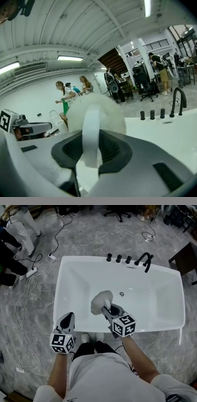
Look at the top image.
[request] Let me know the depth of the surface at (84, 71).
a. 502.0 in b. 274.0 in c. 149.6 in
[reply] c. 149.6 in
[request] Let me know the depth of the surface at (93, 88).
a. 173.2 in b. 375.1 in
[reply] a. 173.2 in
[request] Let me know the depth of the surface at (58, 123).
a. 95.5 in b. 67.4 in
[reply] b. 67.4 in
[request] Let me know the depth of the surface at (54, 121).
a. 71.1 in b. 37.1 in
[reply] a. 71.1 in
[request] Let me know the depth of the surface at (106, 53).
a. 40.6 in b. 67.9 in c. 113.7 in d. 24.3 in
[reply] c. 113.7 in
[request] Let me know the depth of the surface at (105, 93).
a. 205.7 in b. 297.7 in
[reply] a. 205.7 in
